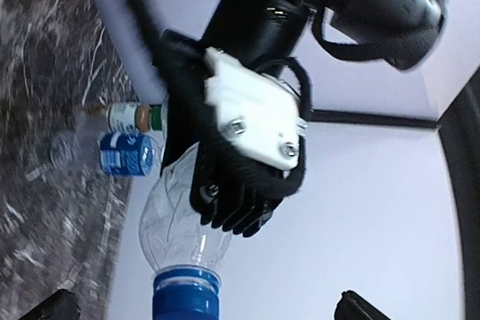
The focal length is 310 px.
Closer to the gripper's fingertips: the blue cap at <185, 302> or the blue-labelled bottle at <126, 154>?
The blue cap.

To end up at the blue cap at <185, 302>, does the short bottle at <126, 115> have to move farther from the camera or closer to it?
Closer.

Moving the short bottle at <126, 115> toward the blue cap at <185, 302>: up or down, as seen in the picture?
Down.

